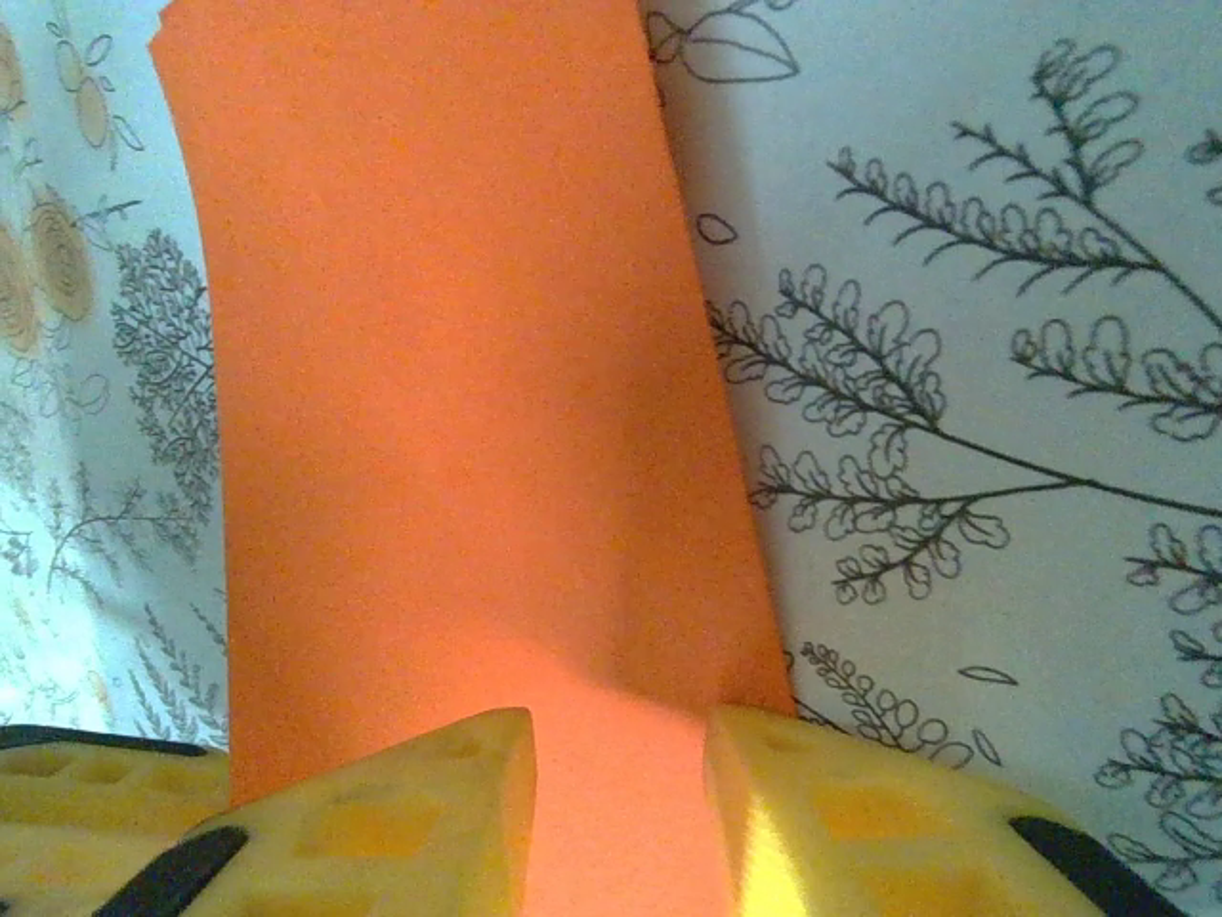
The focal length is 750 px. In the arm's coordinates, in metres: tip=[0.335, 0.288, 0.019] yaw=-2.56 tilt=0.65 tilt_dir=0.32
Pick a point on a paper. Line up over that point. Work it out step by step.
Paper: at (957, 205)
Going straight down, the gripper lands at: (642, 727)
Gap right in the image ≈ 0.031 m
Gap up in the image ≈ 0.062 m
Image right, in the arm's axes = (cos(yaw), sin(yaw)) = (cos(-2.56), sin(-2.56)) = (-0.836, -0.549)
Image up, in the arm's axes = (-sin(yaw), cos(yaw)) = (0.549, -0.836)
Move = gap right × image right + gap up × image up = 0.031 × (-0.836, -0.549) + 0.062 × (0.549, -0.836) = (0.008, -0.069) m
New position = tip + move = (0.335, 0.288) + (0.008, -0.069) = (0.343, 0.219) m
Distance to move = √(0.008² + (-0.069)²) = 0.069 m
Already lined up (within 0.02 m)? 0.069 ≥ 0.02, so no
